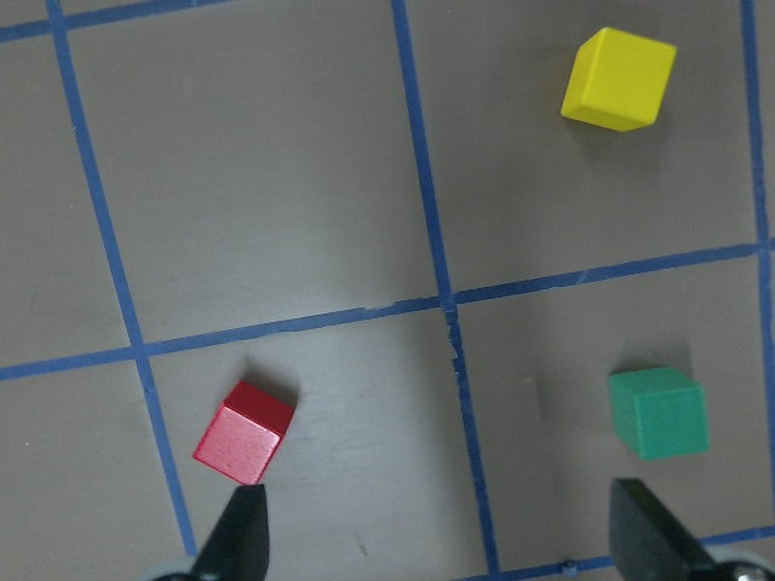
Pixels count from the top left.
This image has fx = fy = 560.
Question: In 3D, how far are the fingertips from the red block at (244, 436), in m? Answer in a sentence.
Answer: From the fingertips, the distance to the red block at (244, 436) comes to 0.260 m.

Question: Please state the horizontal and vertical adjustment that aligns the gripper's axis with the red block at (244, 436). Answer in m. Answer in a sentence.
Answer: To center the red block at (244, 436) on the tool axis, the gripper moves 0.115 m to the left and 0.066 m down.

